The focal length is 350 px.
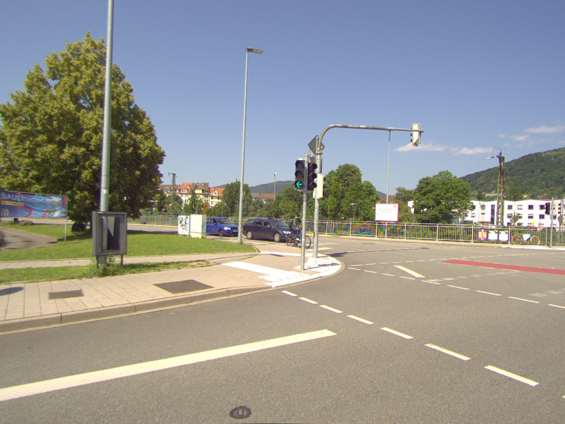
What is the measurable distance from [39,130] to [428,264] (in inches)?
837

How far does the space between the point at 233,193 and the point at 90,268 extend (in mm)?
35651

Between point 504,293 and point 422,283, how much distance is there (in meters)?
1.58

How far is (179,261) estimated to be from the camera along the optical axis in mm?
9243

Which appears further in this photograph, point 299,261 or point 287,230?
point 287,230

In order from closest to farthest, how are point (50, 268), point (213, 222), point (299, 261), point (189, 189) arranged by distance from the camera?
point (50, 268)
point (299, 261)
point (213, 222)
point (189, 189)

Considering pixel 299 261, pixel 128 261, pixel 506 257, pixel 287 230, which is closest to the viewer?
pixel 128 261

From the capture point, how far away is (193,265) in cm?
880

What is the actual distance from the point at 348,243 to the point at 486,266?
891 centimetres

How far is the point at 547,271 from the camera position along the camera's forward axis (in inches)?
418

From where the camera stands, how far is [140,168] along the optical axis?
24.6 m

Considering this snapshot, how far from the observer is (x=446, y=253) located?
617 inches

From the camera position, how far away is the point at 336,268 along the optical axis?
10502 millimetres

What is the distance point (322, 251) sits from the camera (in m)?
15.1

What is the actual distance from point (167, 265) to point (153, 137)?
17456 millimetres

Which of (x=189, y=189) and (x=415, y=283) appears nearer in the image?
(x=415, y=283)

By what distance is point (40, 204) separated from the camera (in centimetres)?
1443

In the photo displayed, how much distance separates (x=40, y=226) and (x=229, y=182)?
2030 cm

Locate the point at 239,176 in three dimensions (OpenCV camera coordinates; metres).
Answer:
(-2.04, -1.60, 16.36)

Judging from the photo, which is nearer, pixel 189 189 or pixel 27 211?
pixel 27 211

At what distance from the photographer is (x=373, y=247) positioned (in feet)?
58.6

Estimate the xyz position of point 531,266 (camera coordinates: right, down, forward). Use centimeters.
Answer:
(824, 174, 1176)

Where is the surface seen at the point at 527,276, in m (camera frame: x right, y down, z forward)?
(6.73, 1.69, 9.74)
